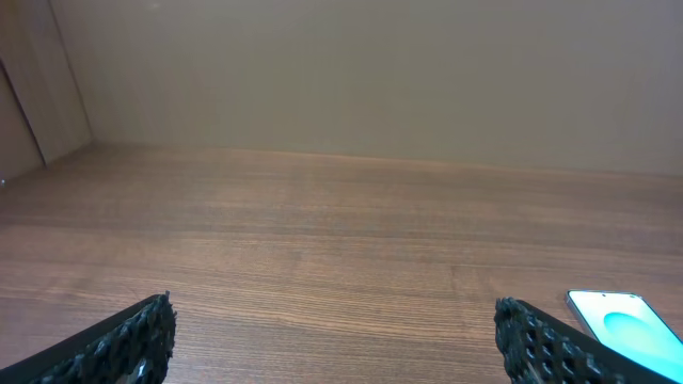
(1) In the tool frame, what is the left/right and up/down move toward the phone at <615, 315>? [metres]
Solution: right: 0.247m / down: 0.163m
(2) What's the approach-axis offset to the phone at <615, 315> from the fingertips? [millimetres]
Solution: 159mm
